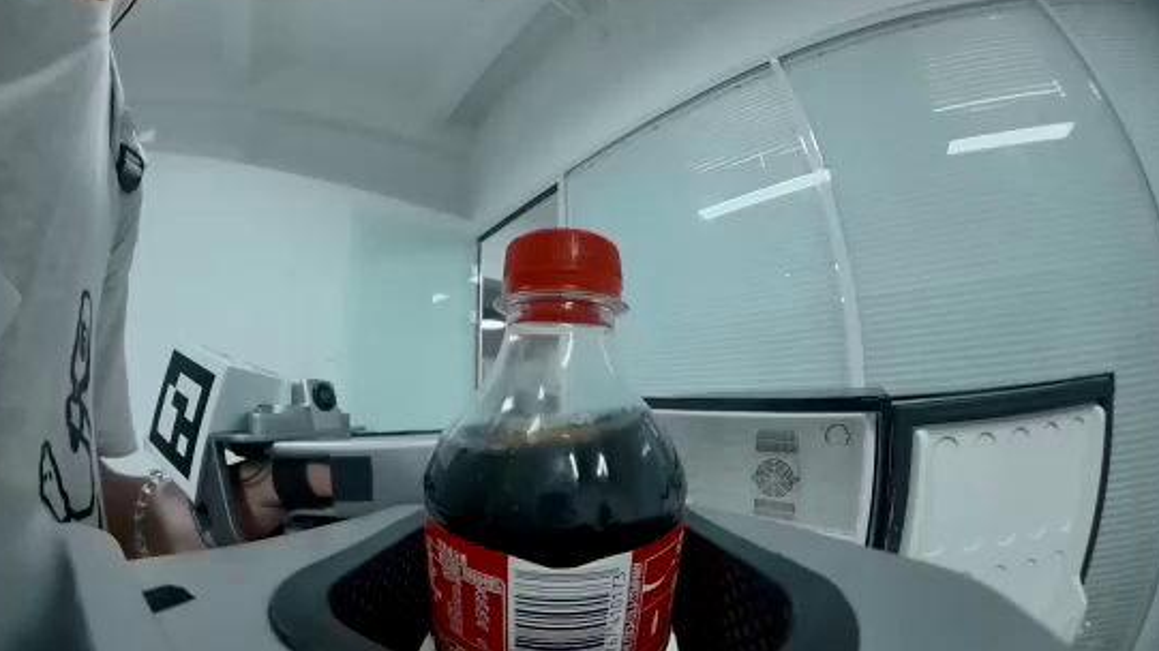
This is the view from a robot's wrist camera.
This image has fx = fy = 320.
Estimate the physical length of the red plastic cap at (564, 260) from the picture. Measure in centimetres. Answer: 3.2 cm
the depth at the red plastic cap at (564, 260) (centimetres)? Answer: 8.3 cm
